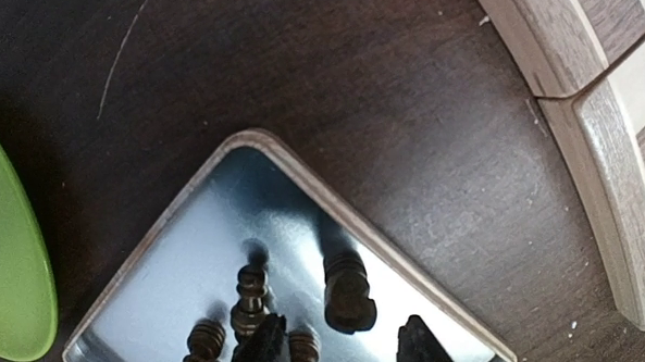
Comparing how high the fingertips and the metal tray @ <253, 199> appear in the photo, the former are lower.
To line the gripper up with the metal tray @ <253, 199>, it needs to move 3.2 centimetres to the left.
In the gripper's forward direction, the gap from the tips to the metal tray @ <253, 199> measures 4.6 centimetres.
